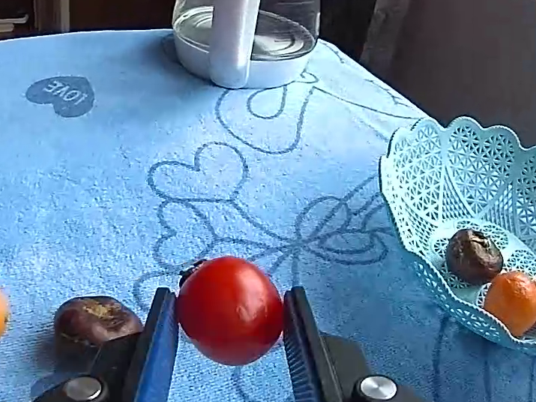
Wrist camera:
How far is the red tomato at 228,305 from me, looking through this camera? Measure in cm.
~11.3 centimeters

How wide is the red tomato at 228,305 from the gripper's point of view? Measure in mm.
~26 millimeters

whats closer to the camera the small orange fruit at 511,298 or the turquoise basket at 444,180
the small orange fruit

